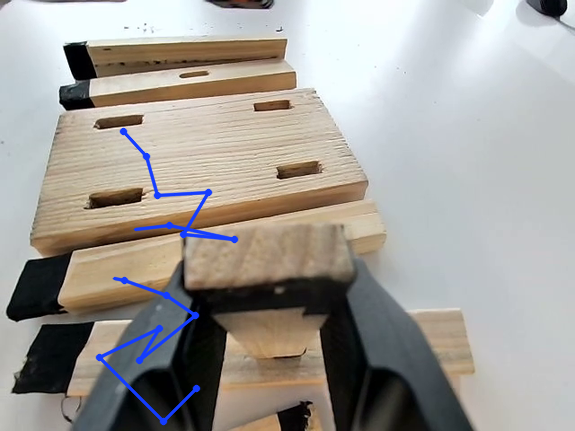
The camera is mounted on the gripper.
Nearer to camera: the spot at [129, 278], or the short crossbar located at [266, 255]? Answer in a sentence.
Of the short crossbar located at [266, 255] and the spot at [129, 278], the one nearer the lens is the short crossbar located at [266, 255].
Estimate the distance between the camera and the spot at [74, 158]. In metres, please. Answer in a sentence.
In camera coordinates, the spot at [74, 158] has a depth of 0.191 meters.
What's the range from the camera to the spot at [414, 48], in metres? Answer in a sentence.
In camera coordinates, the spot at [414, 48] has a depth of 0.371 meters.
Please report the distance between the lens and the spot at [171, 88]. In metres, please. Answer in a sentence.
The estimated depth of the spot at [171, 88] from the camera is 0.258 meters.
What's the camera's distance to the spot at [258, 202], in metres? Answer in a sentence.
The photo places the spot at [258, 202] at a depth of 0.184 meters.
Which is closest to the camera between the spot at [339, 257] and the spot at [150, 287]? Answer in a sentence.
In the comparison between the spot at [339, 257] and the spot at [150, 287], the closer to the camera is the spot at [339, 257].
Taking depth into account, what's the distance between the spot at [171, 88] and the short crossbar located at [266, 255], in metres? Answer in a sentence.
As the crow flies, the spot at [171, 88] to the short crossbar located at [266, 255] is 0.259 meters.
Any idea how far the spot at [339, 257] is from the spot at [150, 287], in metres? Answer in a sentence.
The vector from the spot at [339, 257] to the spot at [150, 287] has a length of 0.130 meters.
